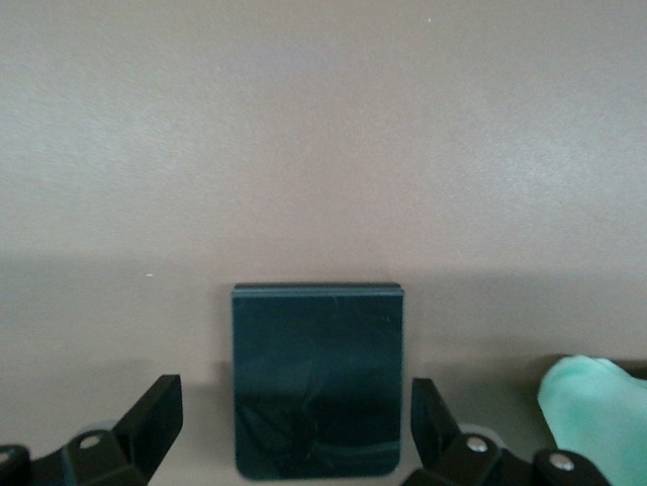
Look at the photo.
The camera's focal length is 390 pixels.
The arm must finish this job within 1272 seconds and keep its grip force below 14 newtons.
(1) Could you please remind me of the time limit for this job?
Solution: 1272 seconds
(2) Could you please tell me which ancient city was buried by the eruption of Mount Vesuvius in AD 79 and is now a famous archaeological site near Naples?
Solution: Pompeii was buried by that eruption.
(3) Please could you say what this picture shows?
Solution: The picture shows a dark, shiny object resembling a folded phone on a plain pale surface between two black gripper fingers, with part of a mint-green item nearby.
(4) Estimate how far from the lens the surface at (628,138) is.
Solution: ~7in.
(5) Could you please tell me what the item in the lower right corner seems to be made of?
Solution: It seems to be made of a soft, plush fabric.
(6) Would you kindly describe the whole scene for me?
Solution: A dark, glossy, rounded-square object that looks like a folded phone rests on a plain, pale beige-grey surface. Black gripper fingers with metal screws reach in from the bottom on either side of it. A soft-looking mint-green item is partly visible in the lower right corner.
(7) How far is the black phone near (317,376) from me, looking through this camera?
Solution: ~7in.
